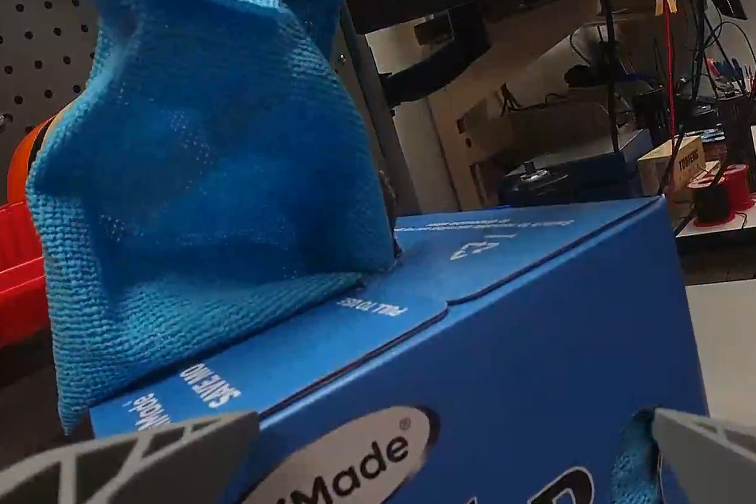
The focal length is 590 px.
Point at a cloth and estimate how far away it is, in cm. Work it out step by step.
Location: (206, 200)
Edge pixels: (27, 182), (360, 117)
Apparent size = √((360 − 27)² + (182 − 117)²) = 339 px
Physical size ≈ 10.0 cm
Depth = focal length × physical size / apparent size = 590 × 10.0 / 339 = 17.4 cm
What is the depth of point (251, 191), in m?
0.191
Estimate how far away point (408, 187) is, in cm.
81.7
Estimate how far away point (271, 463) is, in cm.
12.2
